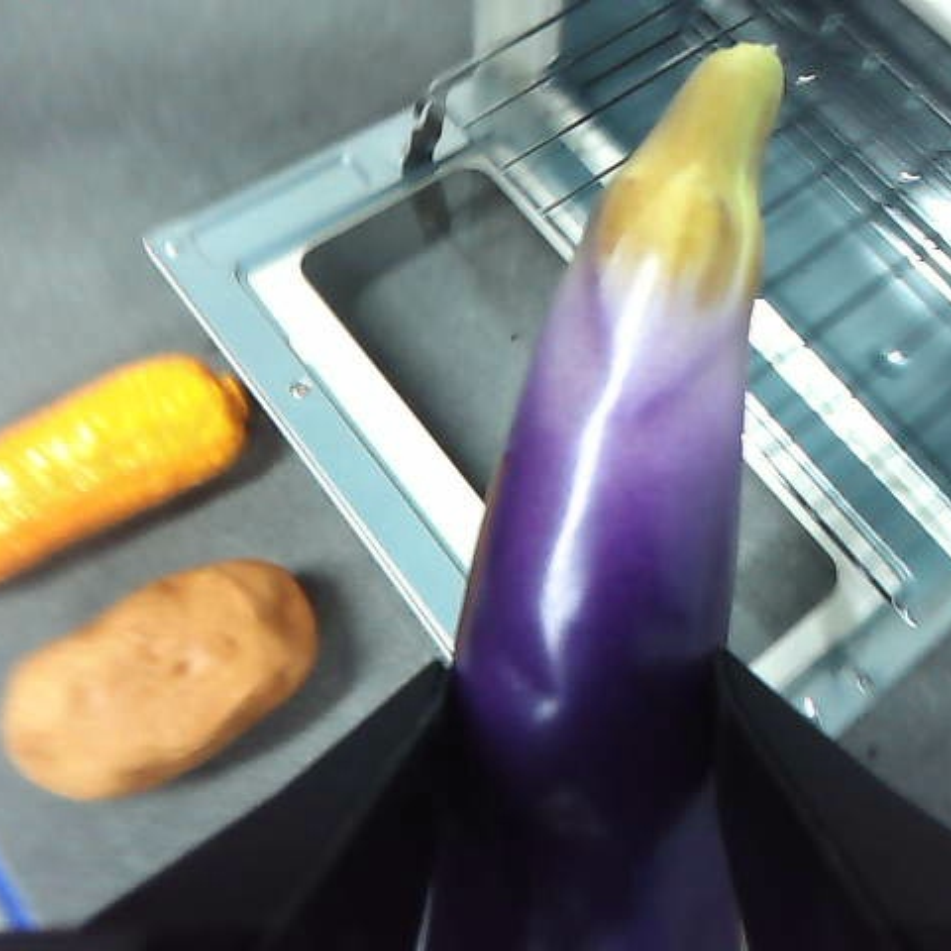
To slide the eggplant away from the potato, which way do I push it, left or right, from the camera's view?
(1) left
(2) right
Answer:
(2)
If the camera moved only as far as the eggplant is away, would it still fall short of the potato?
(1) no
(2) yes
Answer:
(2)
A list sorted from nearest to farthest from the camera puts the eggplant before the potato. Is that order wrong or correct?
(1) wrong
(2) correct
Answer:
(2)
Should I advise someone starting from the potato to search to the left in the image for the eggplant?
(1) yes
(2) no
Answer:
(2)
